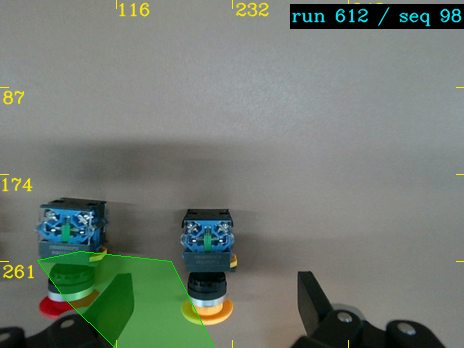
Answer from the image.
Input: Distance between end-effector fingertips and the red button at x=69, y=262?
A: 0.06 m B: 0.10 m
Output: B
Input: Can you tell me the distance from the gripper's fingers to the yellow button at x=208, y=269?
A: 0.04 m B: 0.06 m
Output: A
